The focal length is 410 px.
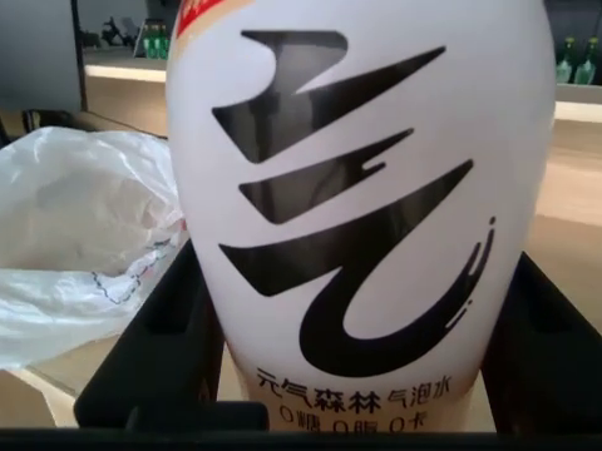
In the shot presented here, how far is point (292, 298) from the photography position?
7.0 centimetres

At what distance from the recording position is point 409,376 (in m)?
0.076

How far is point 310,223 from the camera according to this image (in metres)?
0.063

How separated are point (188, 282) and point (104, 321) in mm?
285

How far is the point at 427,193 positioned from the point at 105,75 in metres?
0.873

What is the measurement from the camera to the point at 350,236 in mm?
62

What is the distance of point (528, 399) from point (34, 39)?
0.966 meters

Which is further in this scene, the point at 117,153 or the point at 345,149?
the point at 117,153

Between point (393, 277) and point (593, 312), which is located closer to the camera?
point (393, 277)

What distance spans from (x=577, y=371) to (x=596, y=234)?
0.544 meters

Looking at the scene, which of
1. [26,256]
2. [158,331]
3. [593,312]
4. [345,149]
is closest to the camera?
[345,149]

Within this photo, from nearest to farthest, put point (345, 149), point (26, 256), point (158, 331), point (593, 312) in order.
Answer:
point (345, 149) < point (158, 331) < point (593, 312) < point (26, 256)

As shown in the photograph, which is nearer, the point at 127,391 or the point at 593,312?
the point at 127,391

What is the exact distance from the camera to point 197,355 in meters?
0.076

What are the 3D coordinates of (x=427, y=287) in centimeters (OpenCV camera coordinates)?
(2.1, 1.0, 6.7)

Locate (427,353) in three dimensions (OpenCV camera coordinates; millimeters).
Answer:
(23, 24, 75)

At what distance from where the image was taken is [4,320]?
33.2 centimetres

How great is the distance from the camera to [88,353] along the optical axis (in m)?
0.350

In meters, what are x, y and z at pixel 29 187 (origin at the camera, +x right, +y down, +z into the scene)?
(-0.312, -0.044, 0.480)

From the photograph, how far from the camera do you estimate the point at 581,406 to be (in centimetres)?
6.4

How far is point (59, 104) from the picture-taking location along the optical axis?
0.795m

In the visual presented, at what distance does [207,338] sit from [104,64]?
0.868 metres

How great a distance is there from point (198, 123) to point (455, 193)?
0.134 feet
